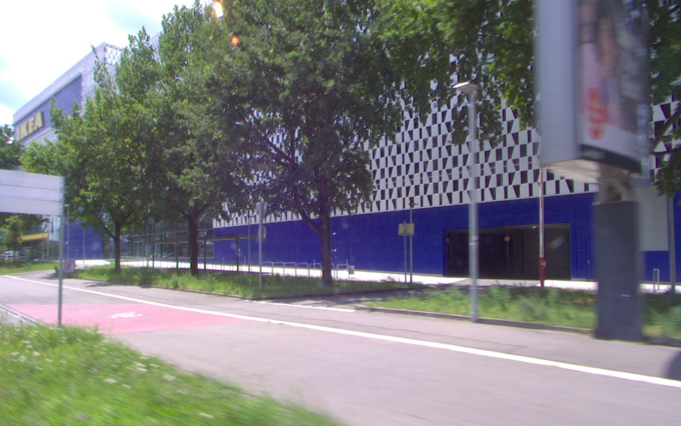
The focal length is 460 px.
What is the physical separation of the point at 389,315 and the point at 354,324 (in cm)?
163

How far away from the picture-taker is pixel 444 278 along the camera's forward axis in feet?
95.1

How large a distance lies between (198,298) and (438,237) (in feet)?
65.5

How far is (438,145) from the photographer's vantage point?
32.0 metres

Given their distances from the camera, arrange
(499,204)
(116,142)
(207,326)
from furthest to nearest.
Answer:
(499,204) > (116,142) > (207,326)

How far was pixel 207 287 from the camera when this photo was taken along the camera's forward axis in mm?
17194

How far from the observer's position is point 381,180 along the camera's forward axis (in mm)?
34776

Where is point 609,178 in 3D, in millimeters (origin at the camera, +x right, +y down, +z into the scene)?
(4210, -509, 7674)

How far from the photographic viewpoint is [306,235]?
130 feet

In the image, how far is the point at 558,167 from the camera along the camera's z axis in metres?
6.60

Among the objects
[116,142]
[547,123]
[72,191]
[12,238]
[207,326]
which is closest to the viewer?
[547,123]

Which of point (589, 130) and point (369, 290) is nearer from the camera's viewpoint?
point (589, 130)

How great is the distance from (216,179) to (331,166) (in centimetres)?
588

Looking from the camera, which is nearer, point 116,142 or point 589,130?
point 589,130

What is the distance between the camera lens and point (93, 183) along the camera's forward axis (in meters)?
29.7

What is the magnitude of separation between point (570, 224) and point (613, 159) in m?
21.6

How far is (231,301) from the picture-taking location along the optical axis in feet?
46.8

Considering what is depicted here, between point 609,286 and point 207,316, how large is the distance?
827cm

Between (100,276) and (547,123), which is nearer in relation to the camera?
(547,123)

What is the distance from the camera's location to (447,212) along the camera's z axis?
31.3 meters

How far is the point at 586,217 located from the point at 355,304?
18.4 metres

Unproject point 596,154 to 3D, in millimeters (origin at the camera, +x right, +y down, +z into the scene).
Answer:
(3348, -729, 6408)

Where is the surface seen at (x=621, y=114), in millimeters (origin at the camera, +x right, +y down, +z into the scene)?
(4382, -1468, 7709)
